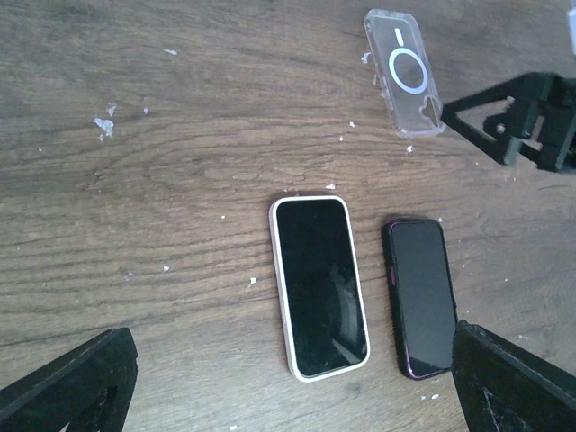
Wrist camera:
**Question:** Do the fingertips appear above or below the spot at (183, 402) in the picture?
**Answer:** above

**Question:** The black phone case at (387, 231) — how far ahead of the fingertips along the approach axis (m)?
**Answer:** 0.237m

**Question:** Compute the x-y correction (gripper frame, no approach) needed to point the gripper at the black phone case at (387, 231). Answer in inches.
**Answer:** 3.7in to the right, then 3.4in down

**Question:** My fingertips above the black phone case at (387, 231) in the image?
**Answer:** no

